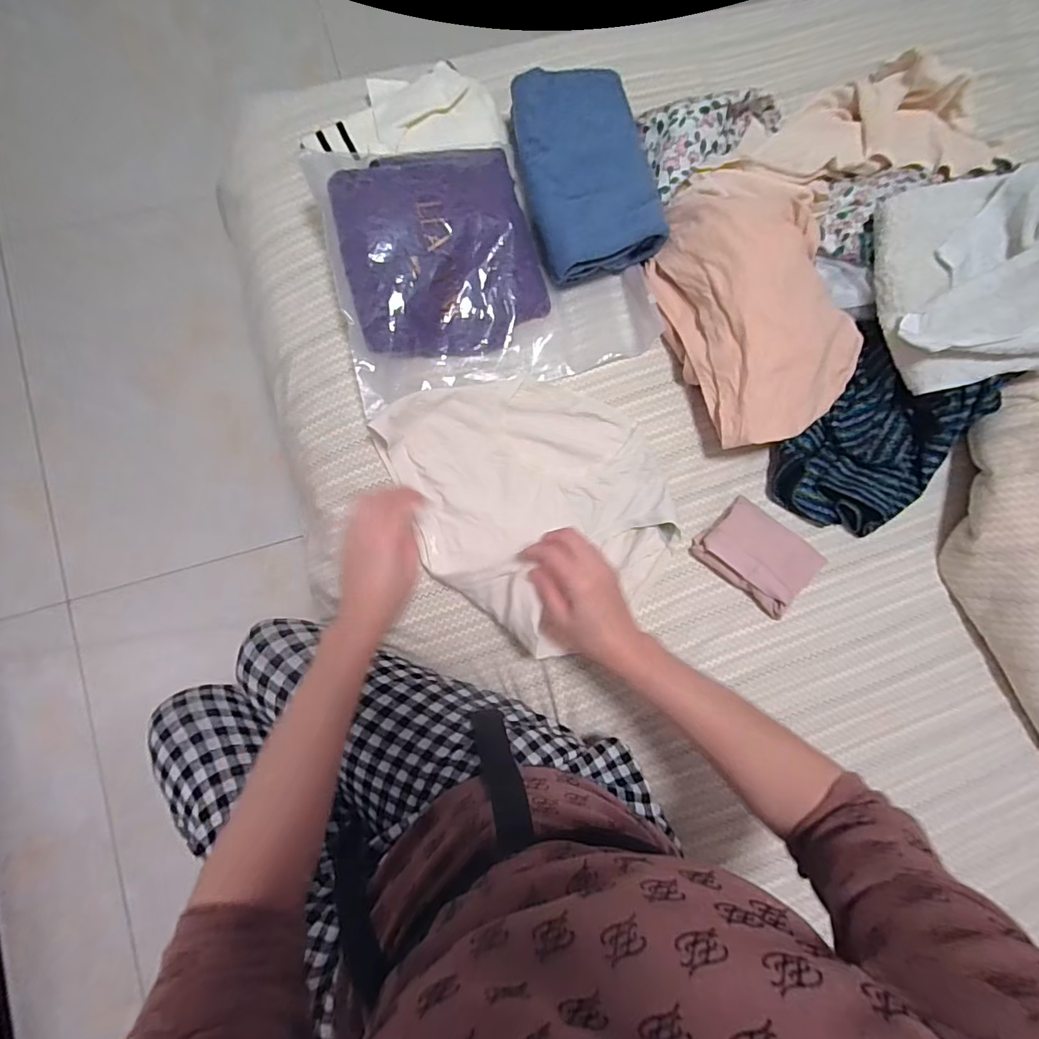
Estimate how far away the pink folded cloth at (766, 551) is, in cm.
59.1
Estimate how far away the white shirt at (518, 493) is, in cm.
56.1
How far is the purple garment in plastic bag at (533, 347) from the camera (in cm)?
58.4
